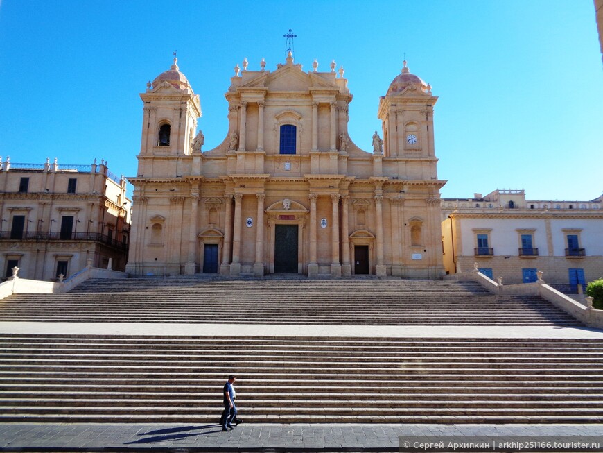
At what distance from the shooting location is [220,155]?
32.1 m

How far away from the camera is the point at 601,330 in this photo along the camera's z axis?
51.8 ft

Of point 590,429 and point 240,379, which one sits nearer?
point 590,429

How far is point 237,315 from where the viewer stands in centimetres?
1875

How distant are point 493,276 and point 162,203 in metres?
25.5

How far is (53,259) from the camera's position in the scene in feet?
111

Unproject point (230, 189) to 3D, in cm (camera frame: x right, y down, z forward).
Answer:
(-496, -256, 3112)

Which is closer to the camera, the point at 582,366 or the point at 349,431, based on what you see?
the point at 349,431

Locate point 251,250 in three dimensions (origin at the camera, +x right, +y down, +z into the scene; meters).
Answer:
(-3.42, 1.63, 30.78)

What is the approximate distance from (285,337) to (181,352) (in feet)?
9.79

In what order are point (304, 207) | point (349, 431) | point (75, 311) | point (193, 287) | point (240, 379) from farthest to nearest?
point (304, 207), point (193, 287), point (75, 311), point (240, 379), point (349, 431)

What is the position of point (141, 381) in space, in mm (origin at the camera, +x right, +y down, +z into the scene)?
(-3928, 3801, 10914)

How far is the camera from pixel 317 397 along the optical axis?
34.2ft

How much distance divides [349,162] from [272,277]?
10046 mm

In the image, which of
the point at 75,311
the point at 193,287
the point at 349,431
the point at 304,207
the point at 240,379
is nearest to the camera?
the point at 349,431

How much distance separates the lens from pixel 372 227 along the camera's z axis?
31344mm

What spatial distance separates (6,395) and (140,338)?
3.46 meters

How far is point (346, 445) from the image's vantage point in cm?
816

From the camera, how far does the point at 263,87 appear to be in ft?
105

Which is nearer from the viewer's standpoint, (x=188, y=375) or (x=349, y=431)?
(x=349, y=431)

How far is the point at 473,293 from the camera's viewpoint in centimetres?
2236

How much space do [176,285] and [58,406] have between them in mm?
13776

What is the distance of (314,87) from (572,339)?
2416 cm
